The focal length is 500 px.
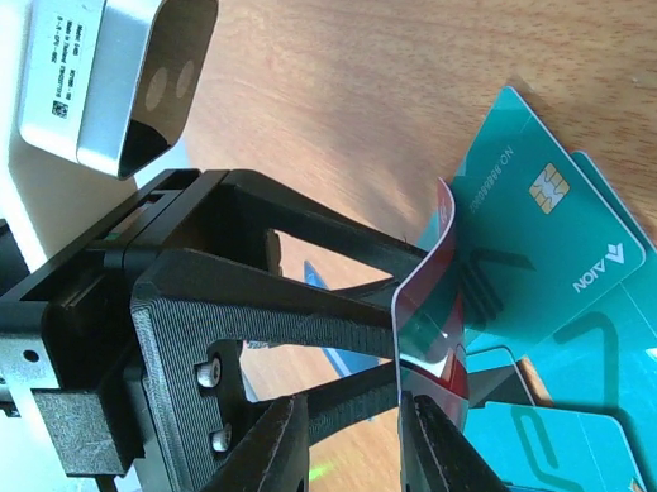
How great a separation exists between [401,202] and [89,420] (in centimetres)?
12.1

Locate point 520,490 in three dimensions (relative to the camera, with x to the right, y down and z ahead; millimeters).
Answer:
(62, 79, 158)

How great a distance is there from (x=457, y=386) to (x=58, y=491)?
10.3 centimetres

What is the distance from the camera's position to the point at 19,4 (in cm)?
10.5

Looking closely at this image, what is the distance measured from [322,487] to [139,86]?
38.1cm

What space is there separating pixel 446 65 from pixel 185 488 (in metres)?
0.136

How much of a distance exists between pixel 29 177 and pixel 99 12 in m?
0.046

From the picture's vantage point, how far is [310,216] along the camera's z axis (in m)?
0.166

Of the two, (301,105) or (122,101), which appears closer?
(122,101)

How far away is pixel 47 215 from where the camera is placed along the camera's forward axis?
0.130m

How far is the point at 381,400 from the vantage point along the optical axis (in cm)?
13.1

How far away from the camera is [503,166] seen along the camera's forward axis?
0.430 ft

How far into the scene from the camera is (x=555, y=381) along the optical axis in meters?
0.133

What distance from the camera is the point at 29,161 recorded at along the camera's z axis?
123mm

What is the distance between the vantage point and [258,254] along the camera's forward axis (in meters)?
0.175

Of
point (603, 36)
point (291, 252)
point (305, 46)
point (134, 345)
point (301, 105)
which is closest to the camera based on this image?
point (603, 36)

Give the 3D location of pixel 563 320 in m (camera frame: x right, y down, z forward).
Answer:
(0.061, 0.019, 0.125)

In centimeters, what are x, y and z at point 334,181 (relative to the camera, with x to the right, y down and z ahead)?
(0.3, -3.0, 23.4)

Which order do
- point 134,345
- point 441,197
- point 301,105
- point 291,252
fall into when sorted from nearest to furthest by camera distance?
point 134,345
point 441,197
point 301,105
point 291,252

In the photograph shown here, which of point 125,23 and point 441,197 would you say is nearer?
point 125,23

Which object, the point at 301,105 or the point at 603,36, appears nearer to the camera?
the point at 603,36

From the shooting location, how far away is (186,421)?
120 mm
